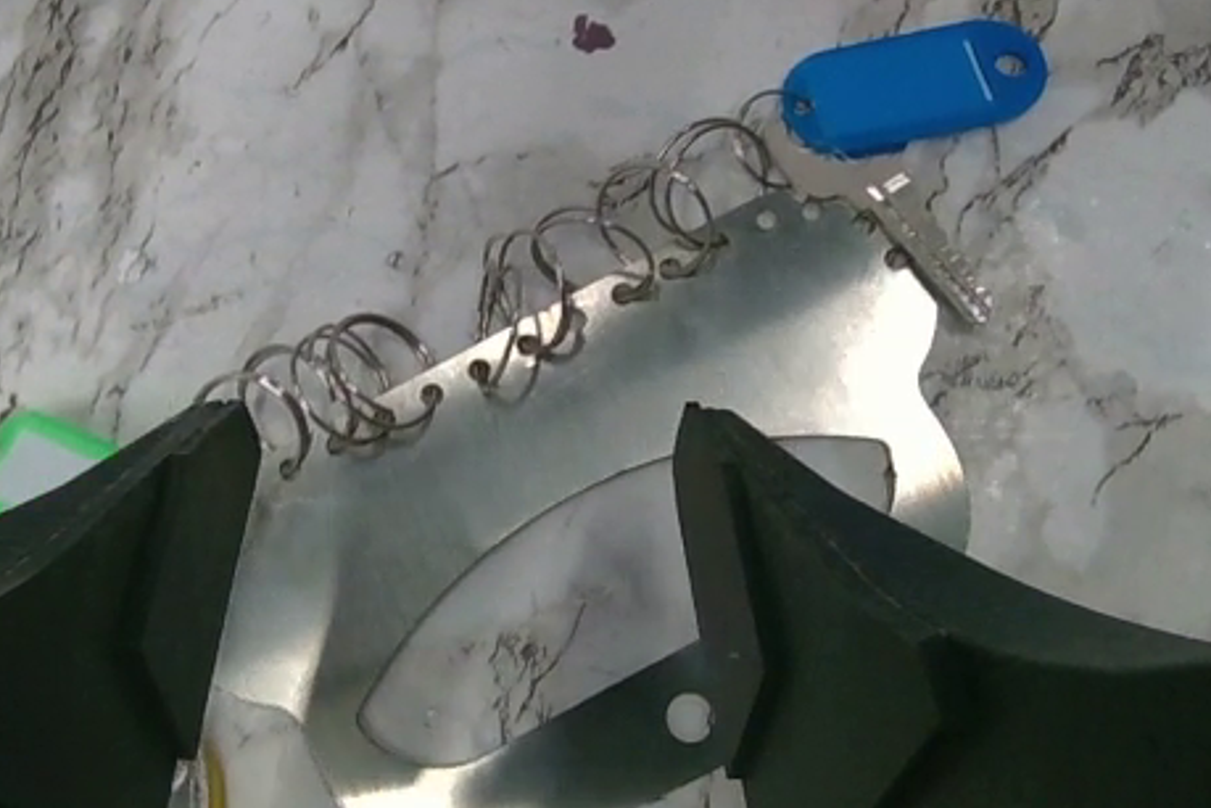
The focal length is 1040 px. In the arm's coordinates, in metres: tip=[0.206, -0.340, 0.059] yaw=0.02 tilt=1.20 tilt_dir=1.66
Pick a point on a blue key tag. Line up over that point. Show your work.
Blue key tag: at (914, 88)
Going straight down, the gripper lands at: (510, 479)
Offset right in the picture: about 0.077 m
Offset up in the picture: about 0.069 m
Picture right, in the arm's axes = (cos(yaw), sin(yaw)) = (cos(0.02), sin(0.02)) = (1.000, 0.020)
Picture up, in the arm's axes = (-sin(yaw), cos(yaw)) = (-0.020, 1.000)
Move = offset right * picture right + offset up * picture up = 0.077 * (1.000, 0.020) + 0.069 * (-0.020, 1.000) = (0.076, 0.071) m
Goal = tip + move = (0.206, -0.340) + (0.076, 0.071) = (0.282, -0.269) m
Length of the move = sqrt(0.076^2 + 0.071^2) = 0.104 m
Lined up before moving (within 0.02 m)? 0.104 >= 0.02, so no
